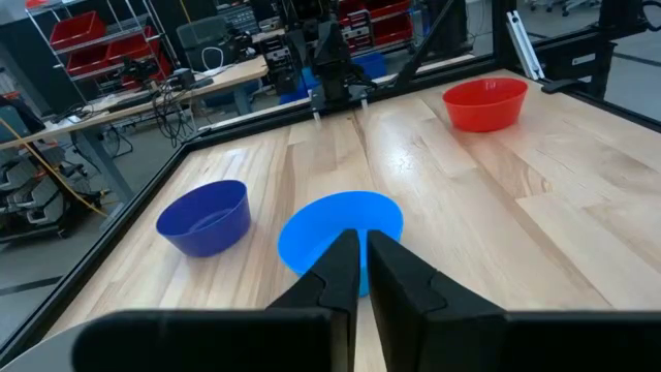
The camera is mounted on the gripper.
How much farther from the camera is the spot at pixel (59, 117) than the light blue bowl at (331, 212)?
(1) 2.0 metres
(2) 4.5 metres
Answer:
1
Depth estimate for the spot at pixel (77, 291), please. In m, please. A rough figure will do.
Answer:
0.4 metres
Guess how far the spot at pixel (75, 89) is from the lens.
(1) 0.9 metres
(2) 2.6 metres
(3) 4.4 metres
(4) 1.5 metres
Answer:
3
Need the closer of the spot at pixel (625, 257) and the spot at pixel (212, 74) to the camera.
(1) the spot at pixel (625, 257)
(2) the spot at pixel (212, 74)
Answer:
1
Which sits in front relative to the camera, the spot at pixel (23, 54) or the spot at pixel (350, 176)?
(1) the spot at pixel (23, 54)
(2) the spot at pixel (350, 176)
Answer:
2
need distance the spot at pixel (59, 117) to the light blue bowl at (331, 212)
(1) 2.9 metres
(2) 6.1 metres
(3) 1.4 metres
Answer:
1
